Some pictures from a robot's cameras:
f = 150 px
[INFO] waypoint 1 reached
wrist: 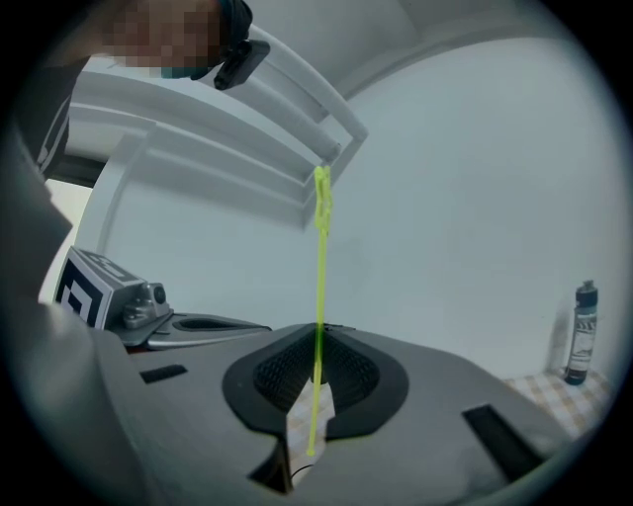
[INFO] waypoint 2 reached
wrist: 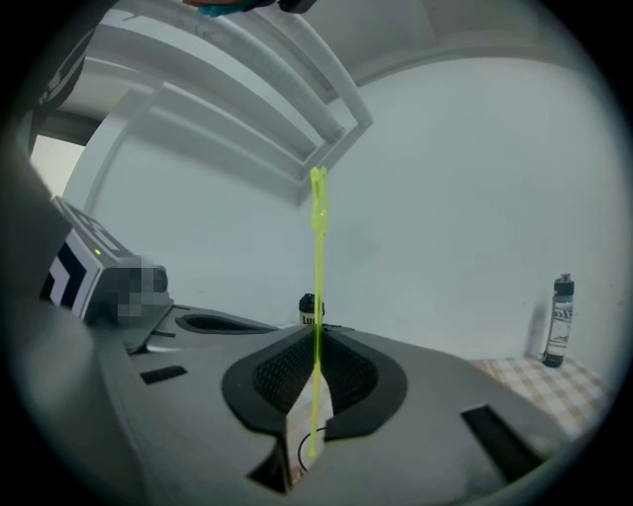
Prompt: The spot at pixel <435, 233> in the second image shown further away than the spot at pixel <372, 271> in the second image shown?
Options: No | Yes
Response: No

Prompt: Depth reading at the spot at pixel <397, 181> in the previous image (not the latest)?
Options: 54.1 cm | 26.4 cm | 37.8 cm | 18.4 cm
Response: 54.1 cm

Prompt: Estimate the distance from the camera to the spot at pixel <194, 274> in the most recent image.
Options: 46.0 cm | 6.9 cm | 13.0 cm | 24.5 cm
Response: 46.0 cm

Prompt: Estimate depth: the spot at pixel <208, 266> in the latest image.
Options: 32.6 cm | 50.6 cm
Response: 50.6 cm

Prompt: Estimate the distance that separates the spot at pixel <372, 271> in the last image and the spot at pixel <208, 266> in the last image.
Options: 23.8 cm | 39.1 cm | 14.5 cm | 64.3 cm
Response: 64.3 cm

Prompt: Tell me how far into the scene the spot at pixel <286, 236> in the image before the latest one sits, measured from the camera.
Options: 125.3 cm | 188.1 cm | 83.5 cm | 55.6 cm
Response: 83.5 cm

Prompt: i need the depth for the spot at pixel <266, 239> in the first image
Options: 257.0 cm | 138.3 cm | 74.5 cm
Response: 74.5 cm

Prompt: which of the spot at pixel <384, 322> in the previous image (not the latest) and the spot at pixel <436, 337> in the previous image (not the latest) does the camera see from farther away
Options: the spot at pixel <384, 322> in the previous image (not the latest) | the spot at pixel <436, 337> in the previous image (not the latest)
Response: the spot at pixel <384, 322> in the previous image (not the latest)

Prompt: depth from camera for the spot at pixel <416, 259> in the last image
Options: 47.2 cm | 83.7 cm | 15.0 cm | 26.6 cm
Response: 47.2 cm

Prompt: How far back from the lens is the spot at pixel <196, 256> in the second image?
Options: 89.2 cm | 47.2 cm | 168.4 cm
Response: 47.2 cm

